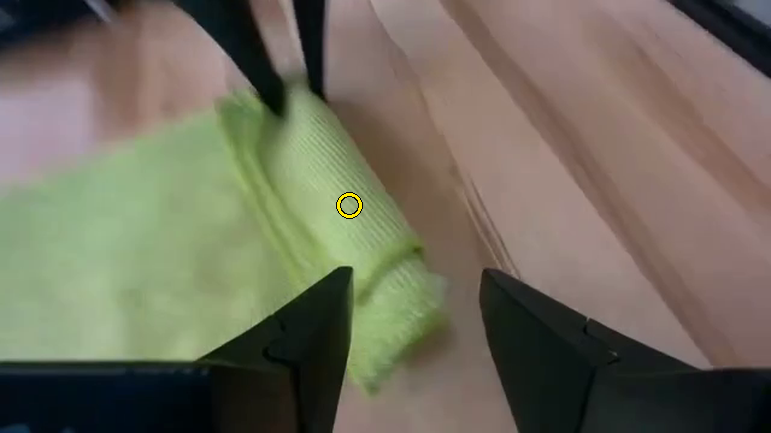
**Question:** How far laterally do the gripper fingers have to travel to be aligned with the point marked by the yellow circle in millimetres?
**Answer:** 24 to the left

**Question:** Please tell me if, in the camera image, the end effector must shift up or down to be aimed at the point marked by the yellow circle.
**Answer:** up

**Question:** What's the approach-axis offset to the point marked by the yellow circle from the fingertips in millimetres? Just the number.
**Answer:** 38

